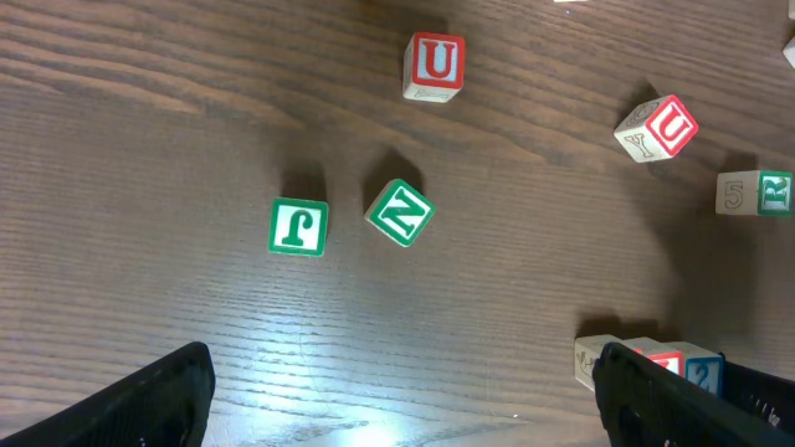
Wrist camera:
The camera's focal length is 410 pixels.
If the gripper moved a little to the right in this view, would it get closer to the block located at (658, 128)?
yes
Would a small leftward step of the gripper, as seen by the wrist camera, shrink its side-to-side gap to the block located at (658, 128)?
no
To keep clear of the blue-printed cube located at (702, 360), which way should the gripper head, left or right, from the camera's view?
left
